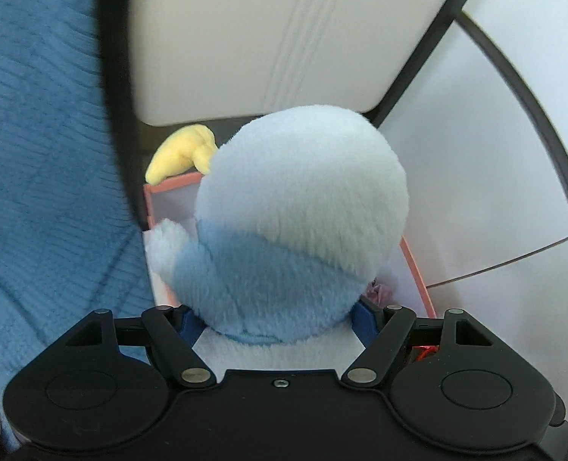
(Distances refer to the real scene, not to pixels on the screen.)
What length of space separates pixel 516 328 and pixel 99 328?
43.5 cm

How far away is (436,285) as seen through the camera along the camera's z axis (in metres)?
0.411

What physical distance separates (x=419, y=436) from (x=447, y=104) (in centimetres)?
44.0

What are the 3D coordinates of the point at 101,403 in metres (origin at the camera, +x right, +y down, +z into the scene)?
(-0.041, 0.038, 0.044)

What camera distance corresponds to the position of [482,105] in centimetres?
28.9

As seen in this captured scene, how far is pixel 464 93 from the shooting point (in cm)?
31.0

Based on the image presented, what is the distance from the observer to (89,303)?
1.112ft

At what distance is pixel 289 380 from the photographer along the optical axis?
0.061 m

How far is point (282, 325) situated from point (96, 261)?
1.211 ft

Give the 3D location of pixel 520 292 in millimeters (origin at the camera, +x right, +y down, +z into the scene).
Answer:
(309, 79, 267)

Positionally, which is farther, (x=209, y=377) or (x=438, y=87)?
(x=438, y=87)

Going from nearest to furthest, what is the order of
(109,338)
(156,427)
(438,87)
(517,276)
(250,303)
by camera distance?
(156,427) < (109,338) < (250,303) < (517,276) < (438,87)

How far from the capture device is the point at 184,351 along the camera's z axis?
7.1cm

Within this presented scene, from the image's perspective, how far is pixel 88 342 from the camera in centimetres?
7.2

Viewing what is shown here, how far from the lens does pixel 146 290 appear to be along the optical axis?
0.384m

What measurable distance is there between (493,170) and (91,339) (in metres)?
0.425

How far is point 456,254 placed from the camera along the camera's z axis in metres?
0.369

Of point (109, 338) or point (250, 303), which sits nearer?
point (109, 338)

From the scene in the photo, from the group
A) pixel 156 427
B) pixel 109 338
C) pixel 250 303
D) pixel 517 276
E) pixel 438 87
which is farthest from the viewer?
pixel 438 87

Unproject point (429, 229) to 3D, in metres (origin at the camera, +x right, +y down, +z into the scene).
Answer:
(0.234, -0.003, 0.416)

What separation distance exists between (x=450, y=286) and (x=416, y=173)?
193 millimetres

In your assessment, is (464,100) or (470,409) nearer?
(470,409)

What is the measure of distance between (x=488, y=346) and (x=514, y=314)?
33.7cm
